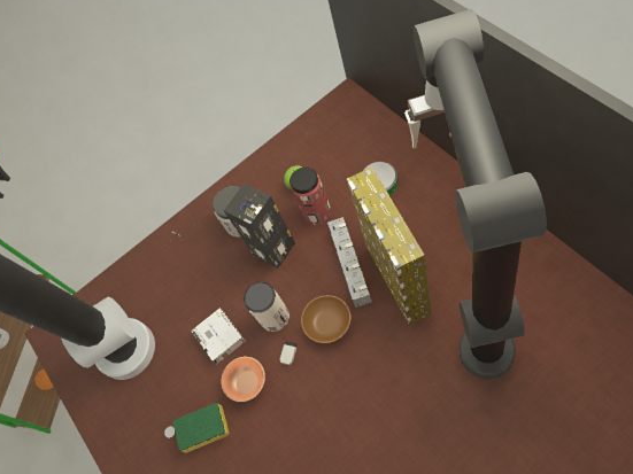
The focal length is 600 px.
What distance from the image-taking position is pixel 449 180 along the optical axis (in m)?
1.375

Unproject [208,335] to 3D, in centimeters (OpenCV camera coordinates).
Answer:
(-23.1, 21.1, 128.7)

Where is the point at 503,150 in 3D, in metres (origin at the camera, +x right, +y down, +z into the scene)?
(0.234, -0.108, 0.761)

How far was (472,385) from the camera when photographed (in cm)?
115.6

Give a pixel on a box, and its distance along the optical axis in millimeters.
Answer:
[349,263], 1281 millimeters

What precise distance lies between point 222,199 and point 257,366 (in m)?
0.383

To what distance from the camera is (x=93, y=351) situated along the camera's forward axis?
1188 millimetres

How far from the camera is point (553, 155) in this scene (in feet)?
3.518

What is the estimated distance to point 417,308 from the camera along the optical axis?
1.181 metres

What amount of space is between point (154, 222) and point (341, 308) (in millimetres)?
1618

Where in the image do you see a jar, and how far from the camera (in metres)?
(310, 195), 1.277 metres

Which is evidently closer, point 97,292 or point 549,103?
point 549,103

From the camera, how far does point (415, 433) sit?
1.136m

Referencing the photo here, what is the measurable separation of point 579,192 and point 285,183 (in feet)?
2.094

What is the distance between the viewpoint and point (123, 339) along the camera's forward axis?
120.6 centimetres

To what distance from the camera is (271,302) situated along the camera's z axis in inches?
46.83

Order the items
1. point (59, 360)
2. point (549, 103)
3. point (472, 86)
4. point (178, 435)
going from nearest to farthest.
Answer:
1. point (472, 86)
2. point (549, 103)
3. point (178, 435)
4. point (59, 360)

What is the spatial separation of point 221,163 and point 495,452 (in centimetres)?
196.2

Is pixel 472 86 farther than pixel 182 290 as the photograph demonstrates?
No
